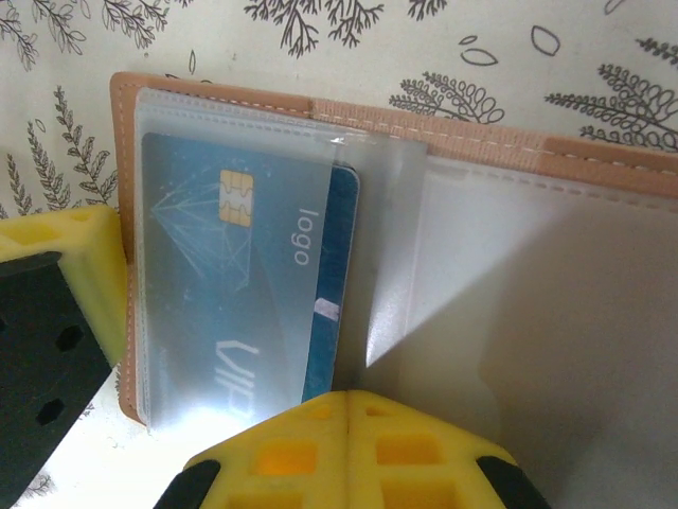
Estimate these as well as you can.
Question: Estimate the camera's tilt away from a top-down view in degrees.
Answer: ~30°

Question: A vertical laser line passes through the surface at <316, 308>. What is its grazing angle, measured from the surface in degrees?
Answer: ~86°

